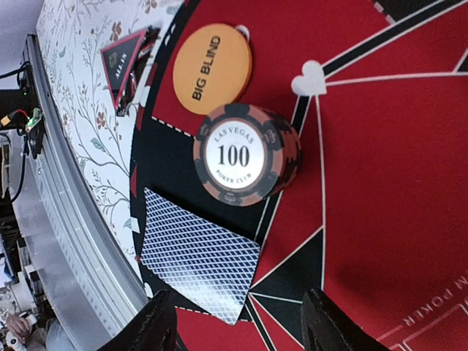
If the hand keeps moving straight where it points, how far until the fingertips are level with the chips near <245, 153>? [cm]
2.3 cm.

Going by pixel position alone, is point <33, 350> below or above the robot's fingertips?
Below.

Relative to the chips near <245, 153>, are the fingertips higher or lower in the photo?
Lower.

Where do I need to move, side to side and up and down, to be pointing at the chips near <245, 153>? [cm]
Right: 0.3 cm, then up: 5.5 cm.

